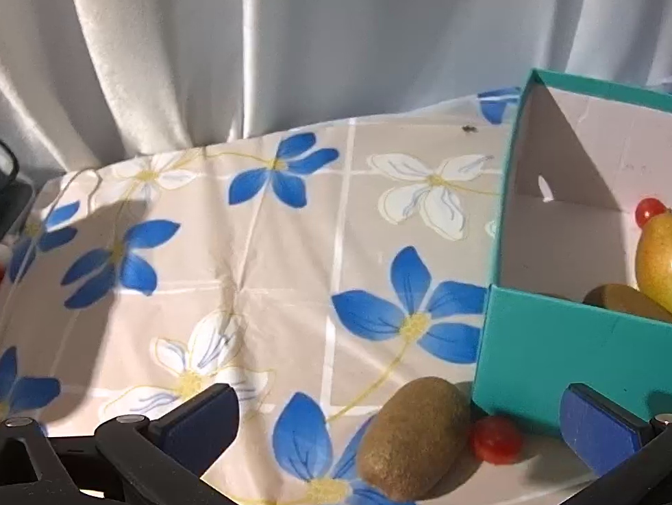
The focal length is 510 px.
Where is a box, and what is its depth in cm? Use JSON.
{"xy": [592, 146], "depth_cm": 35.2}
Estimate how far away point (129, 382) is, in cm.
28.7
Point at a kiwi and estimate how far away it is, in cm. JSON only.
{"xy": [416, 434], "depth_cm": 22.8}
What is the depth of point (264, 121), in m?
0.462
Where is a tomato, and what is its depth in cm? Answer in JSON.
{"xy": [496, 440], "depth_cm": 24.2}
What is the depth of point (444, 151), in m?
0.444
